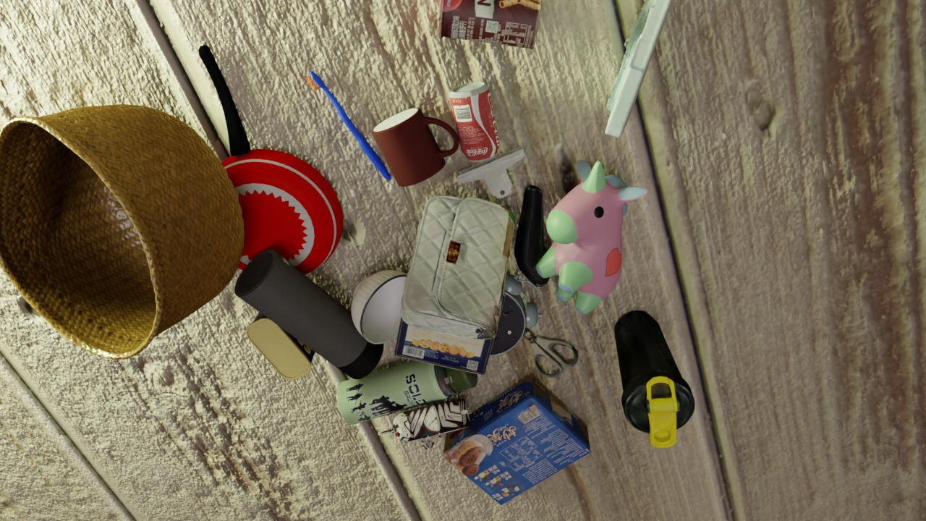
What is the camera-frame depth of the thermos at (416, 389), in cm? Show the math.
Edge pixels: (339, 412), (478, 375)
Real span across the view ≈ 23.8 cm
Span in pixels = √((478 - 339)² + (412 - 375)²) = 144 px
Focal length ≈ 660 px
Distance from the camera = focal length × real span / span in pixels = 660 × 23.8 / 144 = 109.1 cm
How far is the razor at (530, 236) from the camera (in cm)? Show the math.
Edge pixels: (530, 185), (532, 284)
Real span across the view ≈ 14.6 cm
Span in pixels = √((532 - 530)² + (284 - 185)²) = 99 px
Distance from the camera = focal length × real span / span in pixels = 660 × 14.6 / 99 = 97.3 cm
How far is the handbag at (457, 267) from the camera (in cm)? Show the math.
Edge pixels: (472, 198), (445, 334)
Real span across the view ≈ 19.3 cm
Span in pixels = √((472 - 445)² + (334 - 198)²) = 139 px
Distance from the camera = focal length × real span / span in pixels = 660 × 19.3 / 139 = 91.6 cm
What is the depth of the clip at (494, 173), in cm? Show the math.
Edge pixels: (457, 180), (525, 153)
Real span across the view ≈ 10.2 cm
Span in pixels = √((525 - 457)² + (180 - 153)²) = 73 px
Distance from the camera = focal length × real span / span in pixels = 660 × 10.2 / 73 = 92.2 cm
